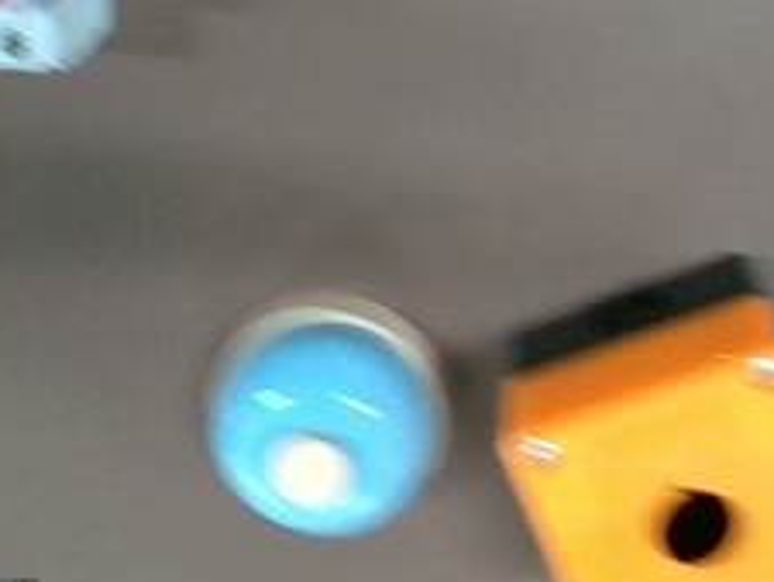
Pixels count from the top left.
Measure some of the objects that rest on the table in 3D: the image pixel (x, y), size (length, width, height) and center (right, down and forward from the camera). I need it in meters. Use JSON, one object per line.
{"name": "blue round button", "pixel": [325, 411], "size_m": [0.060, 0.052, 0.040], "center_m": [-0.015, 0.031, 0.374]}

